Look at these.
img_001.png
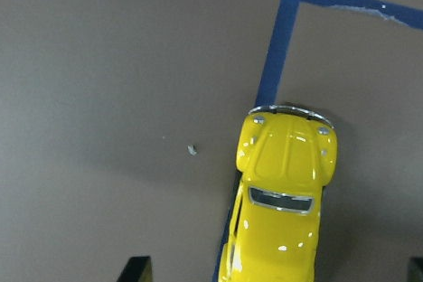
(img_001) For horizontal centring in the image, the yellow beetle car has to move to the left.
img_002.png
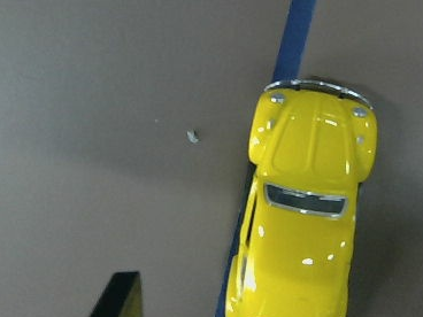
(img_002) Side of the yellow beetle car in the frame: right.
